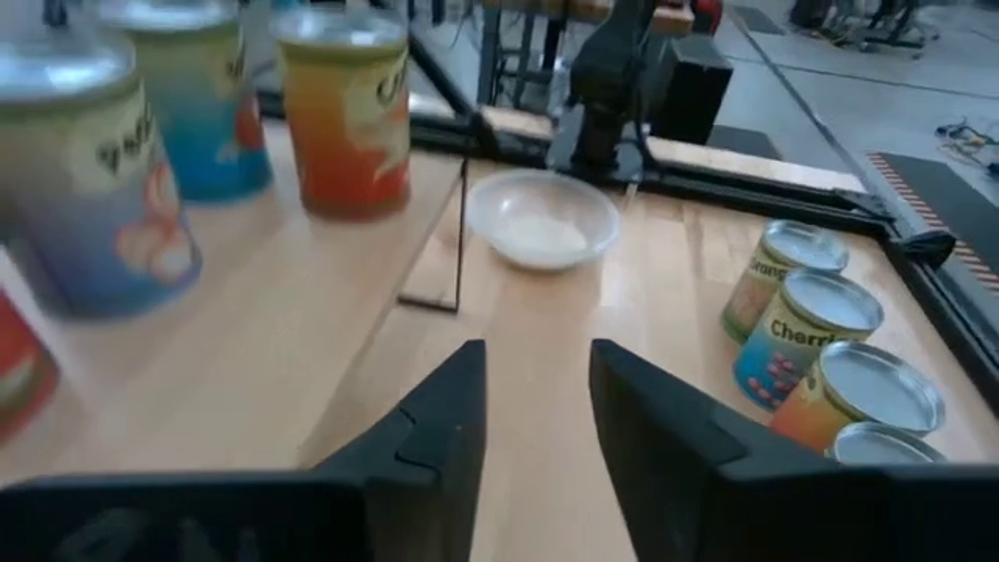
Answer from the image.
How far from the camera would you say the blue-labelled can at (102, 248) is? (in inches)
7.9 in.
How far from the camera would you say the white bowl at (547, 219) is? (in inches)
22.4 in.
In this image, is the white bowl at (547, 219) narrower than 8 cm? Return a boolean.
False
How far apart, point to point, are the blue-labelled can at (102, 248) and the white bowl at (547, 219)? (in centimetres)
42.8 cm.
